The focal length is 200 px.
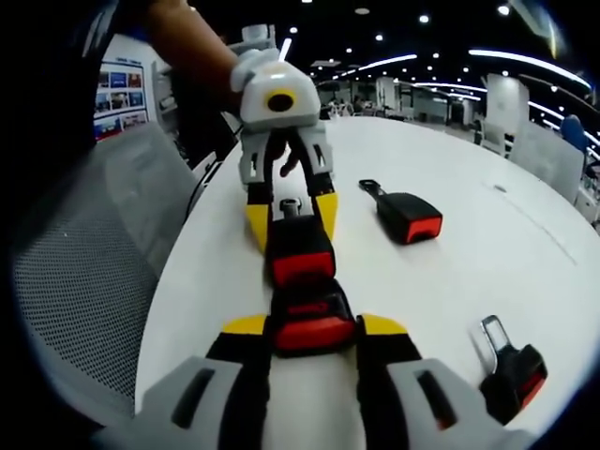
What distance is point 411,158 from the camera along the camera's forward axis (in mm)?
411

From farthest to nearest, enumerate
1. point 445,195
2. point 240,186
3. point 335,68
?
point 335,68
point 240,186
point 445,195

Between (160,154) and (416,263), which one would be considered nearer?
(416,263)

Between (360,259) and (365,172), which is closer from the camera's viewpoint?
(360,259)

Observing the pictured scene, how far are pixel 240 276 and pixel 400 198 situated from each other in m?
0.184

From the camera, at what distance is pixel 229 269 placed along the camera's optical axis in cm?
17.3

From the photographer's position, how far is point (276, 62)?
0.441 ft

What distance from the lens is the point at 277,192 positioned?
11.74 inches

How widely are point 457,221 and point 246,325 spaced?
0.841 ft

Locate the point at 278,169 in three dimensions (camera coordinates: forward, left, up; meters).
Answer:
(0.393, 0.058, 0.126)

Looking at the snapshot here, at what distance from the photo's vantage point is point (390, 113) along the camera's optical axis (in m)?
4.370

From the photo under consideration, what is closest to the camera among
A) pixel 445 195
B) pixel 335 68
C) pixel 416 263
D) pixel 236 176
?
pixel 416 263

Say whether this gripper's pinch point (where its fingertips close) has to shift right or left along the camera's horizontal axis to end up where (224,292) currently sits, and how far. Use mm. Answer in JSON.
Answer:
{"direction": "left", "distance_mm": 74}

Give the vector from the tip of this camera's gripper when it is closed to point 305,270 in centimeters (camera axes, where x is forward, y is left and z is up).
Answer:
(1.1, 0.5, 3.4)

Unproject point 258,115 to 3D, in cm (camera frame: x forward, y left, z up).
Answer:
(15.8, 4.5, 10.6)

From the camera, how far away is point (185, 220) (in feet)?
0.929

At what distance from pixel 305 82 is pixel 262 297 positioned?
185 millimetres

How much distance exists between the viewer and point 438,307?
118 millimetres

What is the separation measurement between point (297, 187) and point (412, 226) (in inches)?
7.44

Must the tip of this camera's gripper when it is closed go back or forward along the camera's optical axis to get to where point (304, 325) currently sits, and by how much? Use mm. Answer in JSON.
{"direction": "back", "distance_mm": 23}

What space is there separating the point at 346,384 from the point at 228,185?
360mm

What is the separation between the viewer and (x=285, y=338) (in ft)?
0.330

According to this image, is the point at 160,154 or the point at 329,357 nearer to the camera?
the point at 329,357

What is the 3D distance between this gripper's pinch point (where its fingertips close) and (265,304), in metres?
0.039

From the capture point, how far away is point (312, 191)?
18.7 cm

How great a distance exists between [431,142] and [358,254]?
72.4cm

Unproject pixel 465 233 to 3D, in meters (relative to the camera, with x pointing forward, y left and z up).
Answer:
(0.180, -0.188, -0.004)
